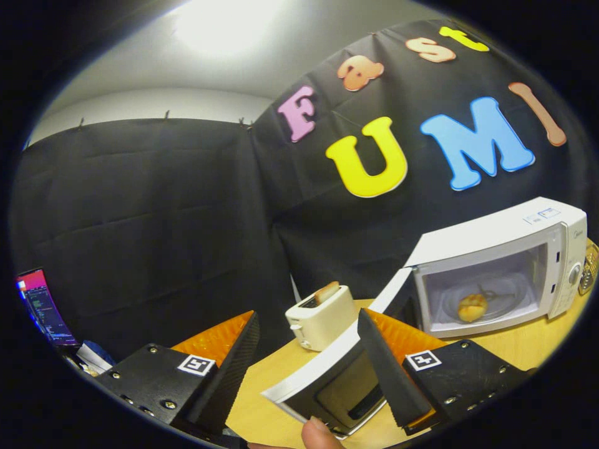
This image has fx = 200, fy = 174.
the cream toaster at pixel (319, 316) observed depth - 17.9 in
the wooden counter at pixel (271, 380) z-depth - 14.4 in
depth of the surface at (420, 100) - 19.2 in
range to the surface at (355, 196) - 29.9 in
